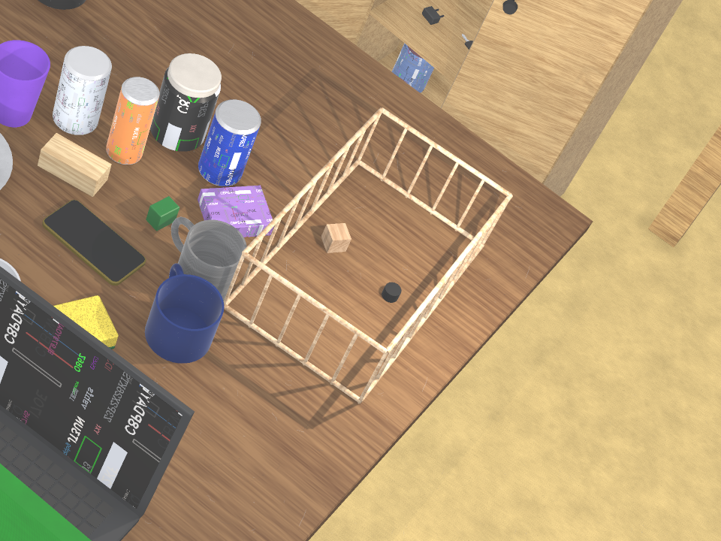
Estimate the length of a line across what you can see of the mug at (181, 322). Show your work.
True size ~ 11.7 cm
Edge pixels: (167, 360), (199, 277)
Apparent size = sqrt((199 - 167)**2 + (360 - 277)**2) = 89 px
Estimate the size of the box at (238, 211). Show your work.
True size ~ 9.6 cm
Edge pixels: (202, 214), (269, 210)
Apparent size = sqrt((269 - 202)**2 + (214 - 210)**2) = 67 px
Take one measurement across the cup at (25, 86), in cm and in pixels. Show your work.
True size ~ 11.7 cm
Edge pixels: (25, 41), (25, 124)
Apparent size = 124 - 41 = 83 px
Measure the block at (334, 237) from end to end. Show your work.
True size ~ 4.2 cm
Edge pixels: (322, 239), (350, 236)
Apparent size = sqrt((350 - 322)**2 + (239 - 236)**2) = 28 px
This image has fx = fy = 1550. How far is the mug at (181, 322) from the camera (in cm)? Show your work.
Distance = focal length * true size / apparent size = 1550 * 11.7 / 89 = 203.8 cm
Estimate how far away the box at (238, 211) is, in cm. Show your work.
Distance = focal length * true size / apparent size = 1550 * 9.6 / 67 = 222.1 cm
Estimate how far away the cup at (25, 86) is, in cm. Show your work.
Distance = focal length * true size / apparent size = 1550 * 11.7 / 83 = 218.5 cm
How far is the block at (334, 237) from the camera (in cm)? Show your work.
Distance = focal length * true size / apparent size = 1550 * 4.2 / 28 = 232.5 cm
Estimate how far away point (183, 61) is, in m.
2.20
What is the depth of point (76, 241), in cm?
210.8
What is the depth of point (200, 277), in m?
2.05
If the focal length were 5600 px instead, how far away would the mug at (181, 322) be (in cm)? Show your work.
Distance = focal length * true size / apparent size = 5600 * 11.7 / 89 = 736.2 cm
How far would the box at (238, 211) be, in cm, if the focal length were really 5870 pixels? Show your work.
Distance = focal length * true size / apparent size = 5870 * 9.6 / 67 = 841.1 cm
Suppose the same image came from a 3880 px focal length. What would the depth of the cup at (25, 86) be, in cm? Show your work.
Distance = focal length * true size / apparent size = 3880 * 11.7 / 83 = 546.9 cm
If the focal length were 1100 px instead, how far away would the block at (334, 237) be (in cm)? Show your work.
Distance = focal length * true size / apparent size = 1100 * 4.2 / 28 = 165.0 cm
